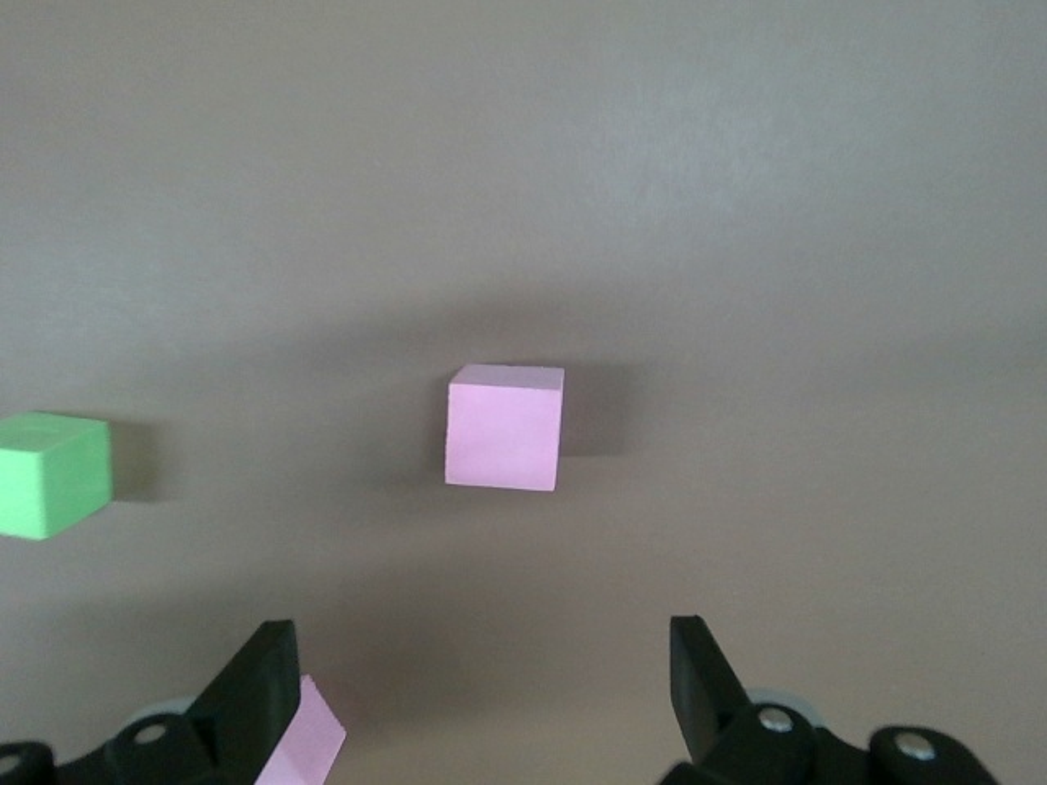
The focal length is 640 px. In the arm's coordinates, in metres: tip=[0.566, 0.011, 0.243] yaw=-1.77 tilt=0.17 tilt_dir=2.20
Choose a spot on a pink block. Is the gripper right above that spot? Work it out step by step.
Pink block: pixel (303, 741)
Going straight down, the gripper lands at: (544, 421)
Error right in the image ≈ -0.174 m
Error up in the image ≈ -0.247 m
Image right, in the arm's axes = (cos(yaw), sin(yaw)) = (cos(-1.77), sin(-1.77)) = (-0.198, -0.980)
Image up, in the arm's axes = (-sin(yaw), cos(yaw)) = (0.980, -0.198)
Move = error right × image right + error up × image up = -0.174 × (-0.198, -0.980) + (-0.247) × (0.980, -0.198) = (-0.208, 0.219) m
New position = tip + move = (0.566, 0.011) + (-0.208, 0.219) = (0.358, 0.230) m
Length of the move = √((-0.208)² + 0.219²) = 0.302 m
Lined up (within 0.02 m)? 0.302 ≥ 0.02, so no
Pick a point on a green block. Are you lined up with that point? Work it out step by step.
Green block: pixel (49, 475)
Going straight down, the gripper lands at: (544, 421)
Error right in the image ≈ -0.310 m
Error up in the image ≈ -0.042 m
Image right, in the arm's axes = (cos(yaw), sin(yaw)) = (cos(-1.77), sin(-1.77)) = (-0.198, -0.980)
Image up, in the arm's axes = (-sin(yaw), cos(yaw)) = (0.980, -0.198)
Move = error right × image right + error up × image up = -0.310 × (-0.198, -0.980) + (-0.042) × (0.980, -0.198) = (0.020, 0.312) m
New position = tip + move = (0.566, 0.011) + (0.020, 0.312) = (0.586, 0.323) m
Length of the move = √(0.020² + 0.312²) = 0.313 m
Lined up (within 0.02 m)? 0.313 ≥ 0.02, so no
